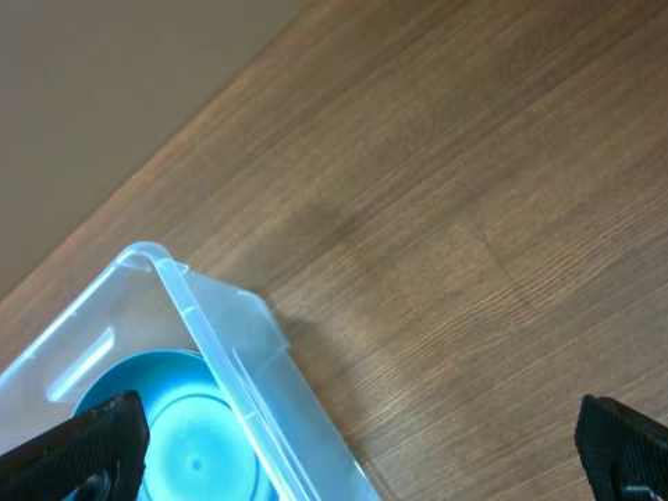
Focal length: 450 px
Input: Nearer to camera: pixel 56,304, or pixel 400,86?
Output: Pixel 400,86
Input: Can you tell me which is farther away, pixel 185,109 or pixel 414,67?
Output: Pixel 185,109
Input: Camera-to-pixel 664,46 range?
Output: 0.327 m
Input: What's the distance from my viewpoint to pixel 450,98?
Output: 0.395 m
